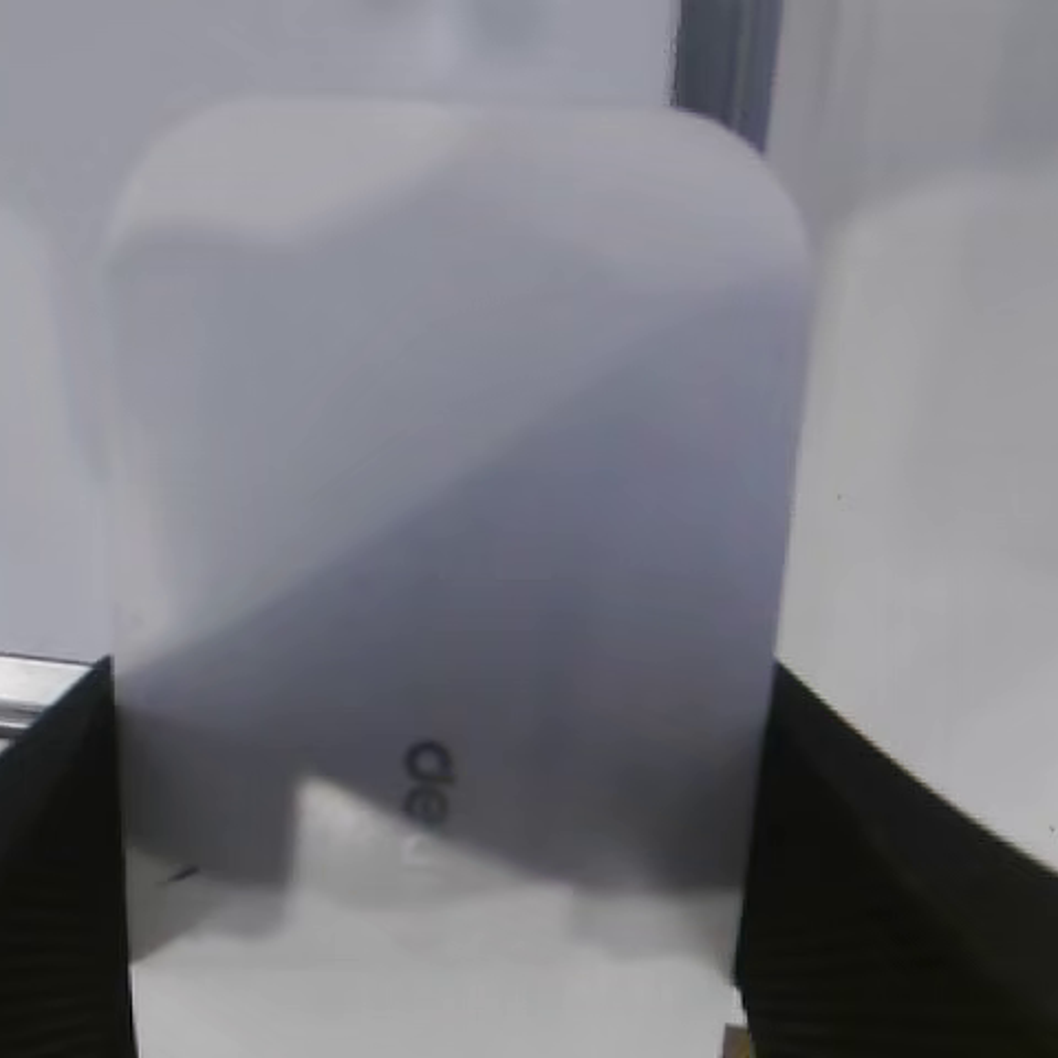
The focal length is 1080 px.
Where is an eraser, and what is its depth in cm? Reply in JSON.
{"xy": [455, 488], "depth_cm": 9.4}
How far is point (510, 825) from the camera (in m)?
0.101
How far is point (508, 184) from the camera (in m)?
0.089
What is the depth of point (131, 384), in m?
0.093
